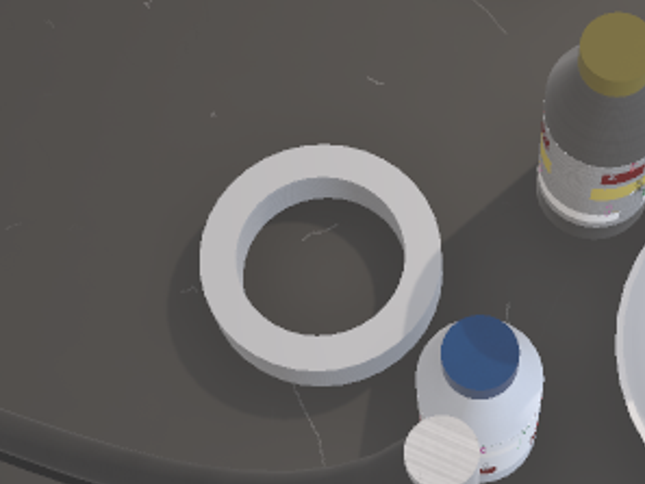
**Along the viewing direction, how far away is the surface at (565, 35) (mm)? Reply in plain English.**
I'd estimate 754 millimeters.

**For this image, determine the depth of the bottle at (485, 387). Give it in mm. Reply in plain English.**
I'd say 579 millimeters.

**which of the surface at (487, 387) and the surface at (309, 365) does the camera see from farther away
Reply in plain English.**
Probably the surface at (309, 365).

